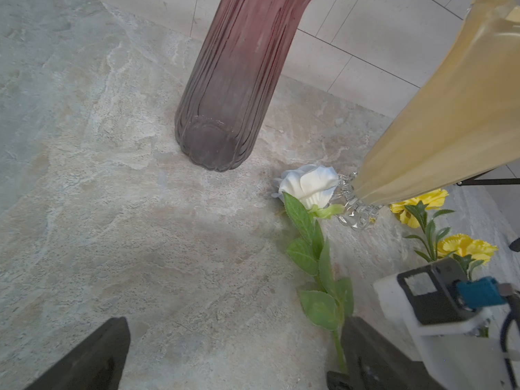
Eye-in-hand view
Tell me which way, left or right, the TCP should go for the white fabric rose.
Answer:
Right.
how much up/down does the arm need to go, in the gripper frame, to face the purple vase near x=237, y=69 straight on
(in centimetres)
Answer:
9 centimeters up.
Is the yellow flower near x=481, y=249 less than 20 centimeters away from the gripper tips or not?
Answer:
No.
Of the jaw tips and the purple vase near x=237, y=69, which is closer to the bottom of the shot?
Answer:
The jaw tips.
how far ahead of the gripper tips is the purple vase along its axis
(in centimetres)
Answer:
16 centimeters.
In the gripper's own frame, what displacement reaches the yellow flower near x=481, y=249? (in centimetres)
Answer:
33 centimeters right; 12 centimeters down; 18 centimeters forward.
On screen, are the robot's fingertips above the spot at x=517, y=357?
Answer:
Yes.
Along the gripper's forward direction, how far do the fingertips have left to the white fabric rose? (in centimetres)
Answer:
20 centimeters.
